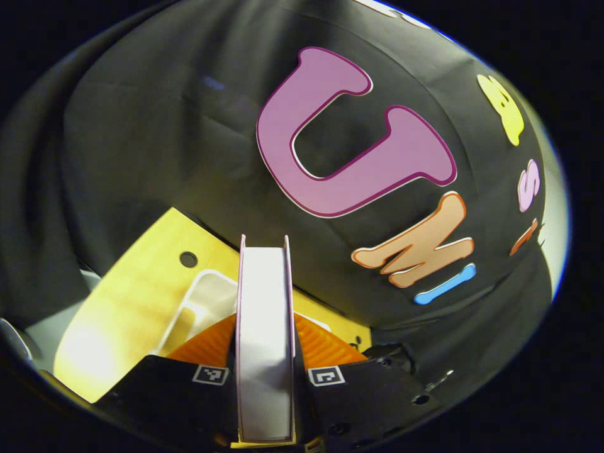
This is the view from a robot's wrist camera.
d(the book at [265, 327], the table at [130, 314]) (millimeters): 387
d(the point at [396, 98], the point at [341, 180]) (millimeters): 182
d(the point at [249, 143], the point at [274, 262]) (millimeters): 333
